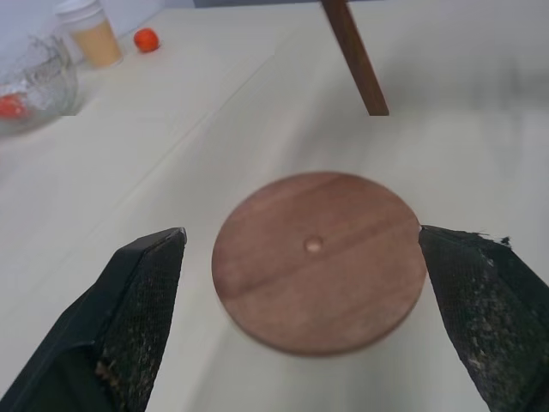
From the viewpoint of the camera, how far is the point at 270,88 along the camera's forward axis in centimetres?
43.4

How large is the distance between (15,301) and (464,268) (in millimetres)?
331

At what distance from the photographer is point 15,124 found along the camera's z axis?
1.494 ft

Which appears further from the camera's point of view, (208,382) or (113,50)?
(113,50)

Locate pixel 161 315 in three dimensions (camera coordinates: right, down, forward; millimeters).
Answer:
(-27, 26, 80)

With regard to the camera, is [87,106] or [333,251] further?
[87,106]

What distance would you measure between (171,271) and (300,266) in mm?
132

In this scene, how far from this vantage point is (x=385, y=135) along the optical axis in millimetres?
321

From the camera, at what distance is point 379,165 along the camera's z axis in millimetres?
297

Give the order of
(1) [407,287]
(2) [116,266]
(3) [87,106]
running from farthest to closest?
(3) [87,106], (1) [407,287], (2) [116,266]

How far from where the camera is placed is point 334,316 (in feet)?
0.615

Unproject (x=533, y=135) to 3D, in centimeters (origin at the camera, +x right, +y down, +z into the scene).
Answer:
(22.0, -6.1, 28.6)

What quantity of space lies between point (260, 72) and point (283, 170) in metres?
0.222

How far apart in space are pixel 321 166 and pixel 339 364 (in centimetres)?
17.2

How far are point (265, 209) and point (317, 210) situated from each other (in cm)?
3.9

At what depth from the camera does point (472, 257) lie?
7.5 cm

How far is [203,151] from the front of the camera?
0.366 metres

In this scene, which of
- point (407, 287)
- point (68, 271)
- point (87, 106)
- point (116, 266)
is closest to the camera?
point (116, 266)

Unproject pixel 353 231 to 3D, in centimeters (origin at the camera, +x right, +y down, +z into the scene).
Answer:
(5.0, 1.6, 22.0)

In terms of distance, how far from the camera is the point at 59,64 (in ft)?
1.497

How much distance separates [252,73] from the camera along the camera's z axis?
1.564 feet

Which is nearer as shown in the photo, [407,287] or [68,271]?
[407,287]

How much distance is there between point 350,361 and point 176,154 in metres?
0.277
